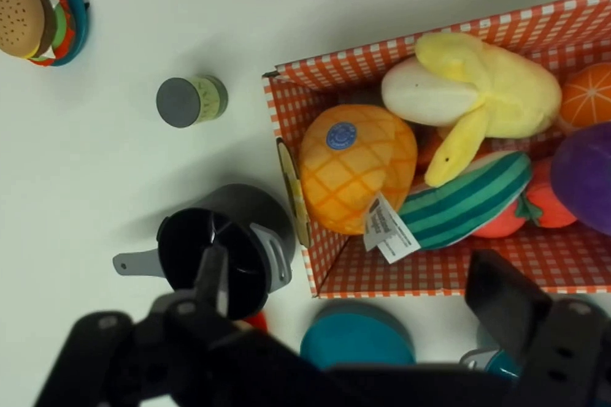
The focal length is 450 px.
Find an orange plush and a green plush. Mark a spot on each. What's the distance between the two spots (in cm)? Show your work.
Orange plush: at (607, 92), depth ≈ 29.3 cm
Green plush: at (445, 211), depth ≈ 31.4 cm
Offset in the image plane ≈ 12.4 cm
Depth offset = 31.4 − 29.3 = 2.1 cm
Total distance = √(offset in the image plane² + depth offset²) = √(12.4² + 2.1²) = 12.6 cm
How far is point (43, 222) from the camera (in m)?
0.578
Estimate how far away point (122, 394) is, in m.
0.106
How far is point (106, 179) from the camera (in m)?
0.523
